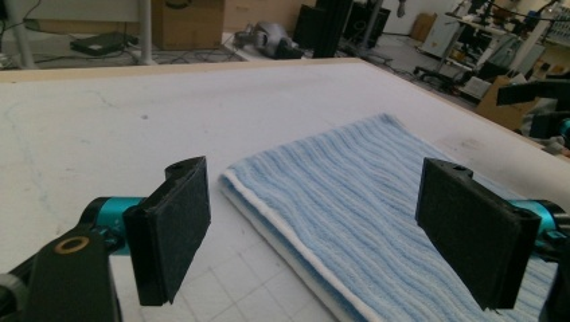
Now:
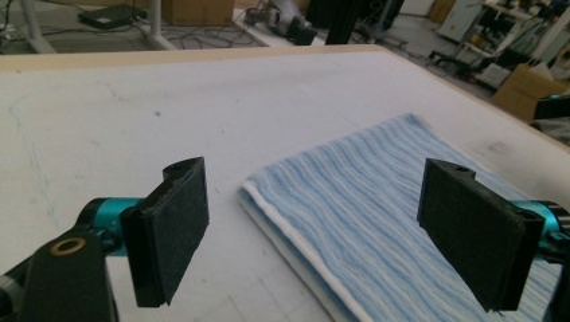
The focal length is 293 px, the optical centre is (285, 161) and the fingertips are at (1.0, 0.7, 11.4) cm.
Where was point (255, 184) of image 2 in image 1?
[234, 172]
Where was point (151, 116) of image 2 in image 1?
[138, 119]
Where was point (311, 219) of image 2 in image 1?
[286, 201]
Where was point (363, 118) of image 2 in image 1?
[339, 118]
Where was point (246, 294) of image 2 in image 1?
[226, 265]
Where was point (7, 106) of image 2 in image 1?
[3, 111]
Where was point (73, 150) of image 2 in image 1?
[64, 148]
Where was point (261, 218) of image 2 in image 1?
[239, 200]
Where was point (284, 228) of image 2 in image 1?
[260, 208]
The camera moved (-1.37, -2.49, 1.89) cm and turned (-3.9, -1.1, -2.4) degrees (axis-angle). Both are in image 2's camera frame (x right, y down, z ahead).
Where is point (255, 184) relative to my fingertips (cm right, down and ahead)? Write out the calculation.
In image 1: (234, 172)
Lens distortion: small
Without the rotation = (234, 172) rotated by (3.9, 1.1, 2.4) degrees = (240, 150)
Shift in y = 150 − 184 = -34 px
Pixels from centre = 150 − 161 = -11 px
Depth = (focal length × move down − pixels from centre × move ahead) / shift = (293 × (-2.49) − (-11) × 1.89) / (-34) = (-729.57 − (-20.79)) / (-34) = -708.78 / (-34) = 20.8 cm
Right of the camera = (x − centre x) × depth / focal length = (255 − 285) × 20.8 / 293 = -2.1 cm
Down from the camera = (y − centre y) × depth / focal length = (184 − 161) × 20.8 / 293 = 1.6 cm
From the fingertips = (right, down, depth) − fingertips = (-2.1, 1.6, 20.8) − (1.0, 0.7, 11.4) = (-3.1, 0.9, 9.4) cm
If I closed now, would that point be between the fingertips? no
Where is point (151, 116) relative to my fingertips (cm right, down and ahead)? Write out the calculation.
In image 1: (138, 119)
Lens distortion: small
Without the rotation = (138, 119) rotated by (3.9, 1.1, 2.4) degrees = (145, 93)
Shift in y = 93 − 116 = -23 px
Pixels from centre = 93 − 161 = -68 px
Depth = (focal length × move down − pixels from centre × move ahead) / shift = (293 × (-2.49) − (-68) × 1.89) / (-23) = (-729.57 − (-128.52)) / (-23) = -601.05 / (-23) = 26.1 cm
Right of the camera = (x − centre x) × depth / focal length = (151 − 285) × 26.1 / 293 = -11.9 cm
Down from the camera = (y − centre y) × depth / focal length = (116 − 161) × 26.1 / 293 = -4.0 cm
From the fingertips = (right, down, depth) − fingertips = (-11.9, -4.0, 26.1) − (1.0, 0.7, 11.4) = (-12.9, -4.7, 14.7) cm
If I closed now, would that point be between the fingertips? no
